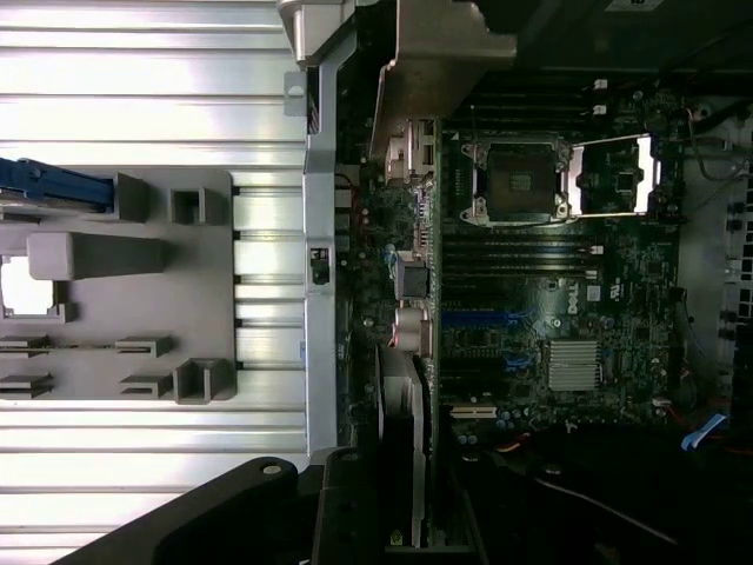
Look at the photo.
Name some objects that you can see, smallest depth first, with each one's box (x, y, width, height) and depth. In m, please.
blue plastic part: [0, 158, 114, 53]; 0.285 m
blue plastic part: [681, 413, 45, 38]; 0.319 m
blue plastic part: [504, 352, 31, 20]; 0.398 m
green computer motherboard: [344, 85, 345, 359]; 0.399 m
blue plastic part: [441, 311, 88, 16]; 0.404 m
silver heat sink: [548, 339, 52, 53]; 0.404 m

